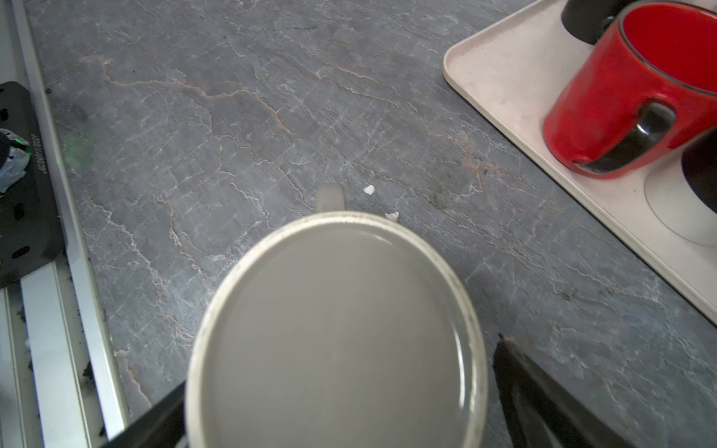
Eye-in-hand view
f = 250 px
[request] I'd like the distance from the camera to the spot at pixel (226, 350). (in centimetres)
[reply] It's 7.2cm away.
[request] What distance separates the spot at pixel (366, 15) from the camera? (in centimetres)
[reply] Around 31.1cm.
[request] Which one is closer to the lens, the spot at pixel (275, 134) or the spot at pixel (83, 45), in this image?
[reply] It's the spot at pixel (275, 134).
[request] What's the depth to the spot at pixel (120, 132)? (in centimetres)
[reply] Maybe 23.6cm.
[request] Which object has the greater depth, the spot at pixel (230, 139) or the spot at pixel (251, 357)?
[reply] The spot at pixel (230, 139), it's more distant.
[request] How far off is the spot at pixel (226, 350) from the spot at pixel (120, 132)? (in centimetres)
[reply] Looks like 27.5cm.
